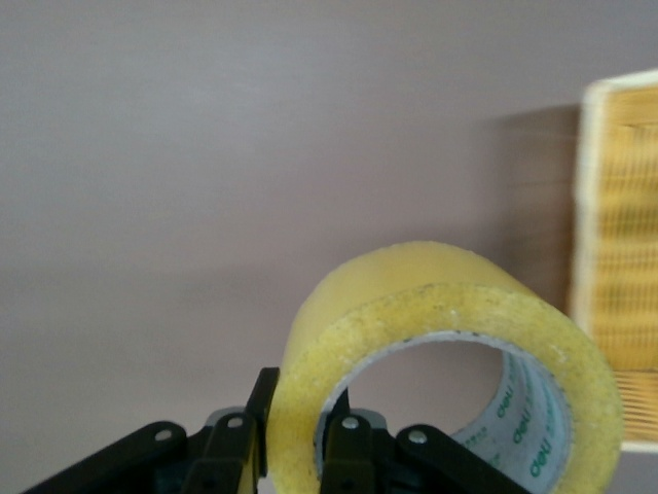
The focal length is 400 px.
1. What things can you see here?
A roll of tape, a woven basket and a black gripper
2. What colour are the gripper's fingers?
Black
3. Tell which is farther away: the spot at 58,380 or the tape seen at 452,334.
The spot at 58,380 is further away.
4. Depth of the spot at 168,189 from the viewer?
Its depth is about 13.7 in.
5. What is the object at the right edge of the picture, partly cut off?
It looks like a woven basket with a pale rim.
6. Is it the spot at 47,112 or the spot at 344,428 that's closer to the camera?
The spot at 344,428 is the nearer one.
